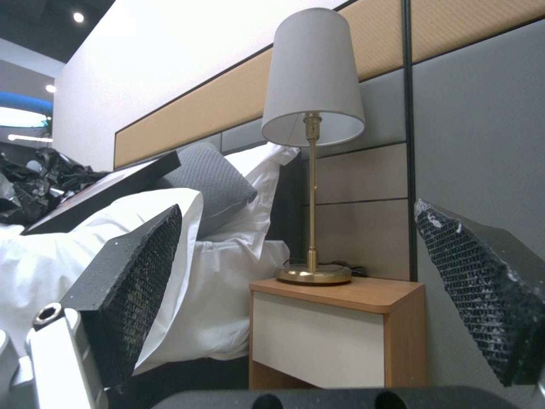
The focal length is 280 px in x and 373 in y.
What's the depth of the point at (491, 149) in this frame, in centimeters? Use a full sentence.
The range from the camera to the point at (491, 149) is 65.2 cm.
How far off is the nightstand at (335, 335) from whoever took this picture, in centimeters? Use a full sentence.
The nightstand at (335, 335) has a depth from the camera of 58.3 cm.
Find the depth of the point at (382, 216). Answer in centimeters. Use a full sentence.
From the viewpoint of this photo, the point at (382, 216) is 80.9 cm away.
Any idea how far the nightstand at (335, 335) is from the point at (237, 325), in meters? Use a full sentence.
The distance of the nightstand at (335, 335) from the point at (237, 325) is about 0.281 m.
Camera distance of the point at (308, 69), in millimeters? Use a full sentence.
The estimated depth of the point at (308, 69) from the camera is 711 mm.
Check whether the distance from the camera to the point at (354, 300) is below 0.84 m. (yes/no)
Yes
